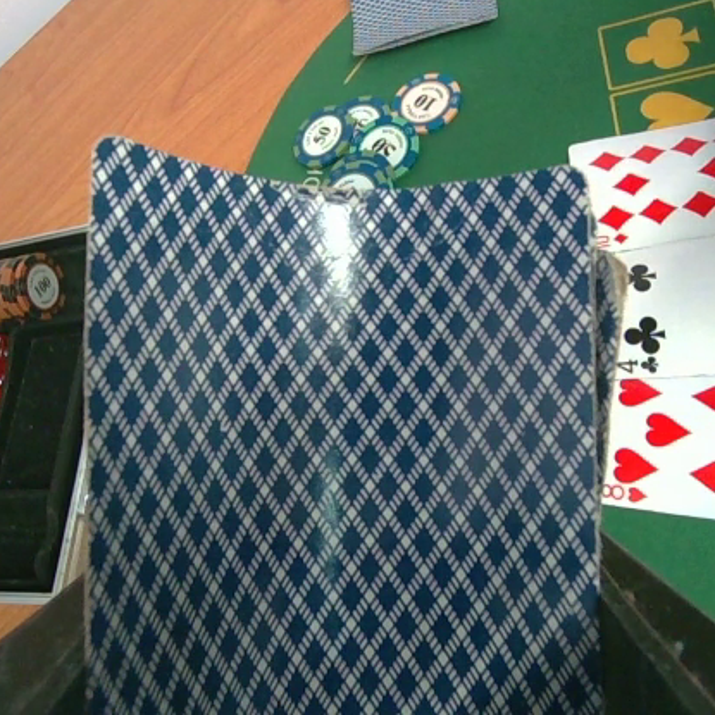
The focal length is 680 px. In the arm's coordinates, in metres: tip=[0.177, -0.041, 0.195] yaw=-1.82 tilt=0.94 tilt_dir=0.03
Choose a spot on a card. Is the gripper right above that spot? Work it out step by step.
Card: at (698, 180)
Spot straight below the gripper: (364, 550)
Error right in the image ≈ 0.088 m
Error up in the image ≈ 0.167 m
Image right, in the arm's axes = (cos(yaw), sin(yaw)) = (cos(-1.82), sin(-1.82)) = (-0.247, -0.969)
Image up, in the arm's axes = (-sin(yaw), cos(yaw)) = (0.969, -0.247)
Move = error right × image right + error up × image up = 0.088 × (-0.247, -0.969) + 0.167 × (0.969, -0.247) = (0.140, -0.127) m
Goal = tip + move = (0.177, -0.041) + (0.140, -0.127) = (0.317, -0.168) m
Distance to move = √(0.140² + (-0.127)²) = 0.189 m
Lined up (within 0.02 m)? 0.189 ≥ 0.02, so no
